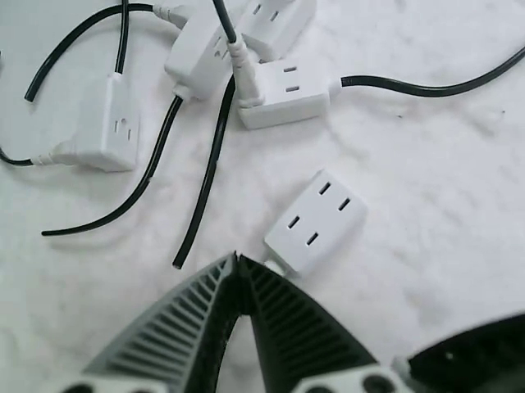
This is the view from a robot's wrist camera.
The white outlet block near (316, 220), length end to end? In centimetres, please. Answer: It measures roughly 4.8 cm.
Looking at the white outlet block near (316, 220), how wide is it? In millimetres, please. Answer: Around 30 mm, I'd say.
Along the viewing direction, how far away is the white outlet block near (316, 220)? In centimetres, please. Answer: About 17.1 cm from the camera.
